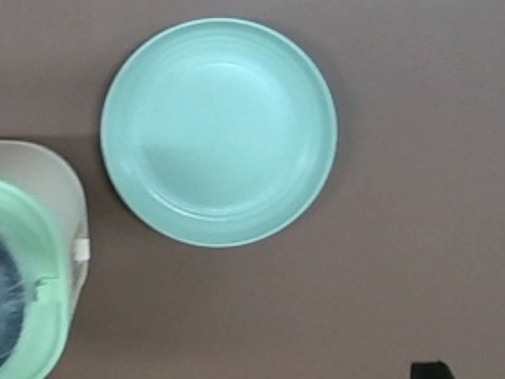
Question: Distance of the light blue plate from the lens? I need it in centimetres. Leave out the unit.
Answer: 61.9

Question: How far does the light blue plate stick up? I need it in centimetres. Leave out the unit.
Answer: 2.0

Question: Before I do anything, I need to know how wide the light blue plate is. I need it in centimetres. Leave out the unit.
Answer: 20.0

